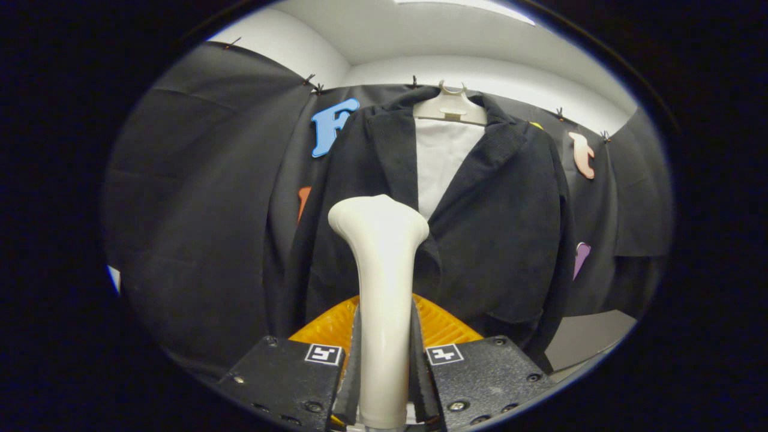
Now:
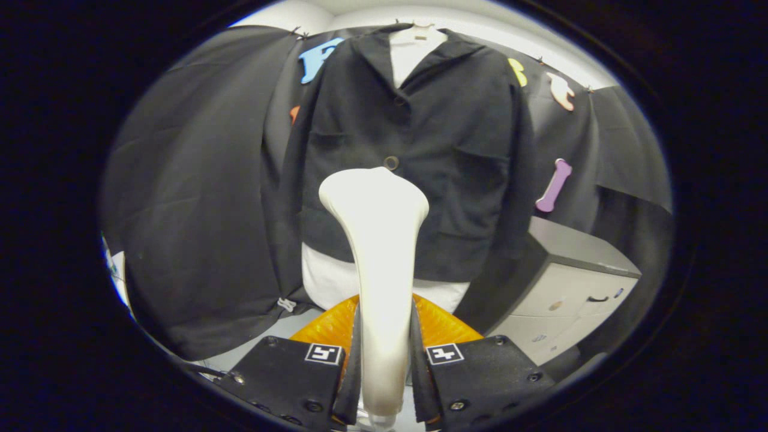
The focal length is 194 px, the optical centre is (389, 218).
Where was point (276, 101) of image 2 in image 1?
[284, 175]
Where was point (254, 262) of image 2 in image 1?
[252, 337]
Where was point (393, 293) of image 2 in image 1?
moved
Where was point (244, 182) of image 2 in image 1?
[246, 262]
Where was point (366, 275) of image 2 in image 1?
moved
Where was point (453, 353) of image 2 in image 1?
on the gripper
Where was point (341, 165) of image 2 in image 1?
hidden
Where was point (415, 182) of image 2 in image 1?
hidden
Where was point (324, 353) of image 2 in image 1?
on the gripper
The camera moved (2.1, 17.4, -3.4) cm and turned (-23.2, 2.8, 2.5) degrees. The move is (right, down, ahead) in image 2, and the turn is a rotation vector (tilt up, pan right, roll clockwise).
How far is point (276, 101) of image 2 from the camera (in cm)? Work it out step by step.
Same point in image 1: (284, 175)
Lens distortion: too large to triangulate
Depth: about 64.8 cm
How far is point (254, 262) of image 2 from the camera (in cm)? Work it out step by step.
Same point in image 1: (252, 337)
Lens distortion: too large to triangulate
Depth: about 82.4 cm
